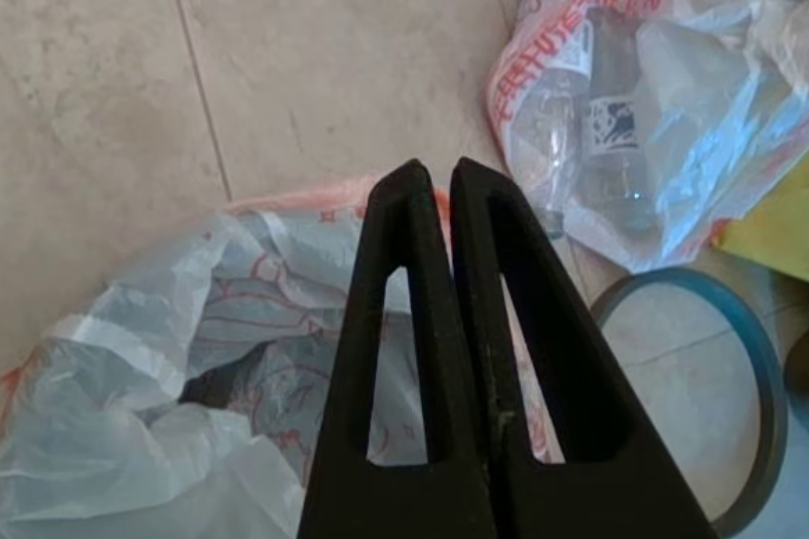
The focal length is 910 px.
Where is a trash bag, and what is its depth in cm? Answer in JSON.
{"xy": [680, 53], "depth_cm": 68.7}
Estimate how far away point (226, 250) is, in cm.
37.5
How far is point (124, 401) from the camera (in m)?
0.367
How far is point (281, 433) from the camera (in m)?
0.504
